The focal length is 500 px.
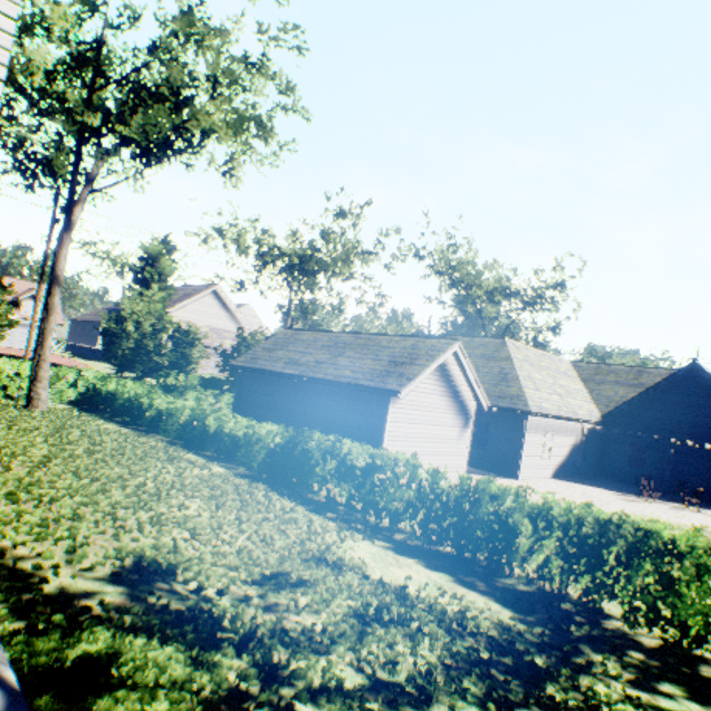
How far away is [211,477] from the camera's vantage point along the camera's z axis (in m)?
13.3

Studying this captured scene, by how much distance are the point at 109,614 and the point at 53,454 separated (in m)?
8.05

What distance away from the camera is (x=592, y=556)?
8.32m

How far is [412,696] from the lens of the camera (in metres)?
4.75

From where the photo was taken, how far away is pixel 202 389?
33183 mm

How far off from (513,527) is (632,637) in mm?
2683

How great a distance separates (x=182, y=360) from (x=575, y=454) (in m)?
34.6

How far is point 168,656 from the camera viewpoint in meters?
4.24

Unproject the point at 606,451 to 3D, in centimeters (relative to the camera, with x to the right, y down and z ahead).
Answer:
(1606, 614, 2987)

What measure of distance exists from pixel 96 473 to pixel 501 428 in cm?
1902

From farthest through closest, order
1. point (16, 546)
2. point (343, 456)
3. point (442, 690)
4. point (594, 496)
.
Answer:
point (594, 496)
point (343, 456)
point (16, 546)
point (442, 690)

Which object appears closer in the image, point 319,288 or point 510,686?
point 510,686

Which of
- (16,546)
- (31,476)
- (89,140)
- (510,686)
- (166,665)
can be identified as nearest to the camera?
(166,665)

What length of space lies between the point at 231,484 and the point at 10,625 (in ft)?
29.9

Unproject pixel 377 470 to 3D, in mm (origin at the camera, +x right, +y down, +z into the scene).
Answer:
(600, 2937, 12587)

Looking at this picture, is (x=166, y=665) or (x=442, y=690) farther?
(x=442, y=690)

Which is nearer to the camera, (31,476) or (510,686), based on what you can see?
(510,686)

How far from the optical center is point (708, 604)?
6879mm

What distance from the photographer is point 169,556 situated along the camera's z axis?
680 cm

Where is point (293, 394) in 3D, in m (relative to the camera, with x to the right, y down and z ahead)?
(-2.50, 1.65, 21.22)

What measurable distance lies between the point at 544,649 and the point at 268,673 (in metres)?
4.33

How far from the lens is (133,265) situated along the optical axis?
48.4 meters

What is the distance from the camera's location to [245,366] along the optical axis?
78.3ft
